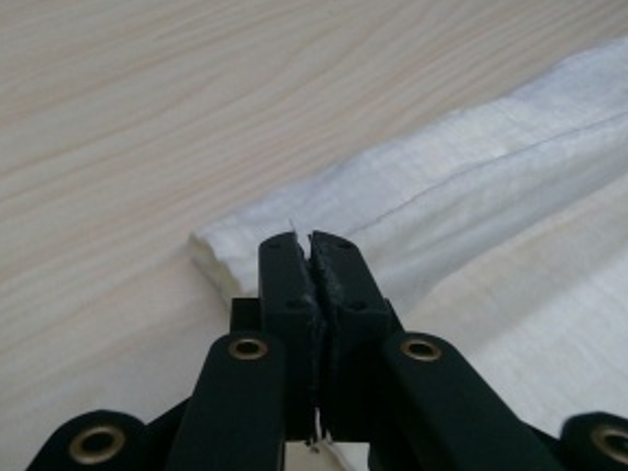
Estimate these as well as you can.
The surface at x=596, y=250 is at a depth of 0.208 m.
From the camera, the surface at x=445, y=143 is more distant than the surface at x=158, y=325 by 0.062 m.
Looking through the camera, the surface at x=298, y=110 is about 0.239 m away.
